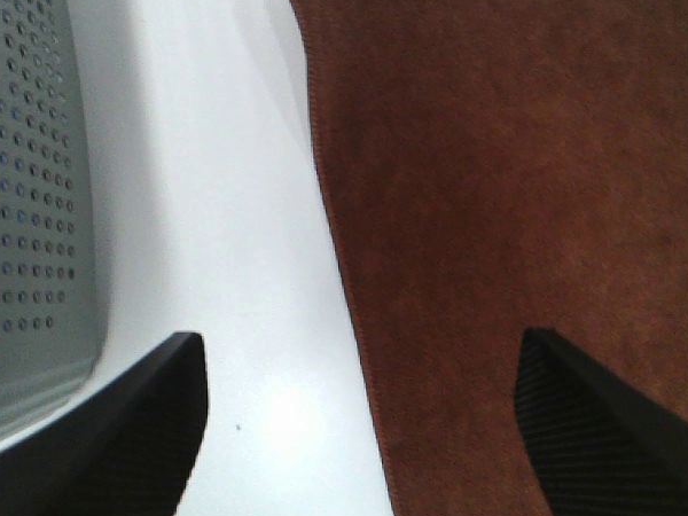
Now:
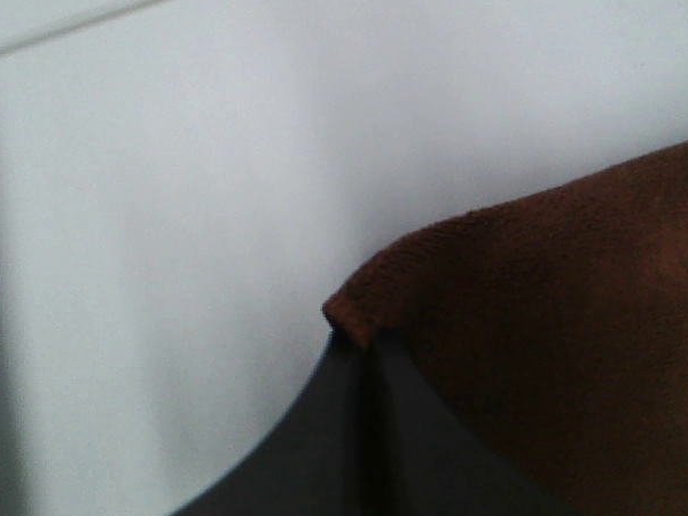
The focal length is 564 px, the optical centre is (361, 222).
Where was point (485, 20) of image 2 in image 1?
out of view
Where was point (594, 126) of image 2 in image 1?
out of view
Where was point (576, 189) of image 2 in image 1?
out of view
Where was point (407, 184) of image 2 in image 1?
out of view
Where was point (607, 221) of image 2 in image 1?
out of view
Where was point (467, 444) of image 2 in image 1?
on the gripper
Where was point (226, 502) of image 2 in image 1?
on the gripper
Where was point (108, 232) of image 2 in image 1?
out of view
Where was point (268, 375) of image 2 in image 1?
out of view
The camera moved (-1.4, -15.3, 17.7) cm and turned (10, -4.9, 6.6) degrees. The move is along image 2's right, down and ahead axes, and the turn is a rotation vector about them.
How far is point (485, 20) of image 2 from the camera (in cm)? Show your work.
Same point in image 1: out of view, so can't triangulate
Depth by eye ≈ 21.0 cm
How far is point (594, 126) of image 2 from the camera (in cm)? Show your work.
Same point in image 1: out of view, so can't triangulate
Depth by eye ≈ 19.5 cm
